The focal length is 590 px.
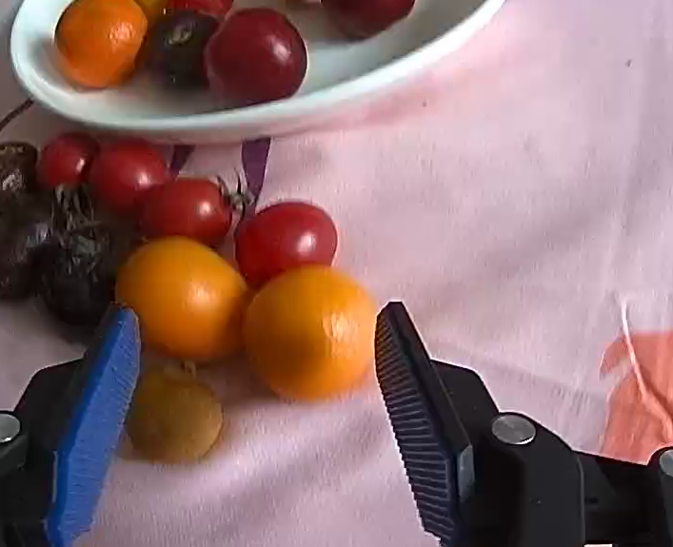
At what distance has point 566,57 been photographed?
0.228 meters

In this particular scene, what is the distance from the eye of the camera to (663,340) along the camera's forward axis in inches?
6.26

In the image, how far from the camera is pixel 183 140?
197 mm

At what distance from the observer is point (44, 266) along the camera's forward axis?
0.179 meters

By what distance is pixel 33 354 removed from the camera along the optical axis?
0.600 feet

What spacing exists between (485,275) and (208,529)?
0.362 feet

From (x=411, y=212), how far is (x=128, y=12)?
0.150m

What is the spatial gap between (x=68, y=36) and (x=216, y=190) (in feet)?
0.368

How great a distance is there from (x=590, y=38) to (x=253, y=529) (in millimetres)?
235

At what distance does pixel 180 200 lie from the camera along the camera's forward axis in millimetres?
184

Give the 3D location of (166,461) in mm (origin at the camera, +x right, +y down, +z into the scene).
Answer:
(-45, 54, 153)

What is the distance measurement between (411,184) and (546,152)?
53 millimetres

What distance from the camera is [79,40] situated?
22.0 centimetres

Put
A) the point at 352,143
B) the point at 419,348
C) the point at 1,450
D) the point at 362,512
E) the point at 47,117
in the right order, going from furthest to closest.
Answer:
the point at 47,117 → the point at 352,143 → the point at 362,512 → the point at 419,348 → the point at 1,450

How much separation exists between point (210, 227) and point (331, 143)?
59 mm

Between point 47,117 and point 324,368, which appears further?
point 47,117

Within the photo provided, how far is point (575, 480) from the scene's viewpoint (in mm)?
73

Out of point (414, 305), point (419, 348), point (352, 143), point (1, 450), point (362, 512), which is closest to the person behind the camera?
point (1, 450)

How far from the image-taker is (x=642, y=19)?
0.773 feet

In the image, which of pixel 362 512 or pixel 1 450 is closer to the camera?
pixel 1 450

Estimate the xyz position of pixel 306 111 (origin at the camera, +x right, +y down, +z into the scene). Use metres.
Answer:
(-0.009, -0.052, 0.184)

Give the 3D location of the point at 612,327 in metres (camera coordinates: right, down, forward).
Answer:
(0.084, 0.019, 0.164)

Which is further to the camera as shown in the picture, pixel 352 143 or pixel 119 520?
pixel 352 143
